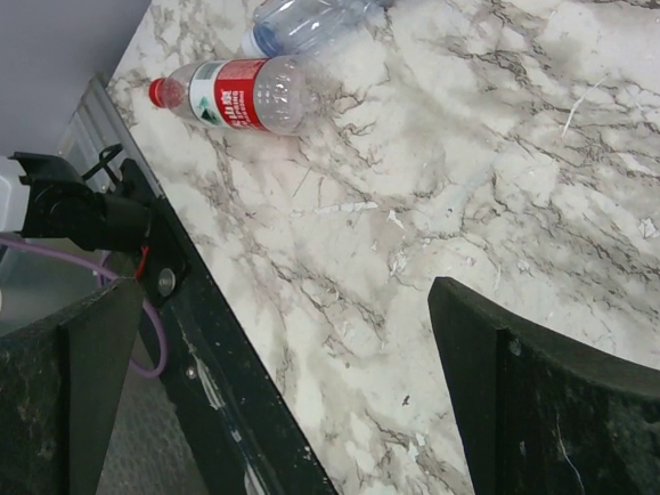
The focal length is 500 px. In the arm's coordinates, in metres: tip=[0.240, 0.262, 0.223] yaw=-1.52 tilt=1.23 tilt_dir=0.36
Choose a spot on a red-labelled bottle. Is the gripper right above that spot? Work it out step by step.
Red-labelled bottle: at (246, 94)
Where the gripper would land: (510, 312)
Error right in the picture ≈ -0.167 m
Error up in the picture ≈ 0.181 m
Picture right, in the arm's axes = (cos(yaw), sin(yaw)) = (cos(-1.52), sin(-1.52)) = (0.051, -0.999)
Picture up, in the arm's axes = (-sin(yaw), cos(yaw)) = (0.999, 0.051)
Move = error right × picture right + error up × picture up = -0.167 × (0.051, -0.999) + 0.181 × (0.999, 0.051) = (0.172, 0.176) m
Goal = tip + move = (0.240, 0.262) + (0.172, 0.176) = (0.412, 0.438) m
Length of the move = √(0.172² + 0.176²) = 0.246 m
Lined up (within 0.02 m)? 0.246 ≥ 0.02, so no
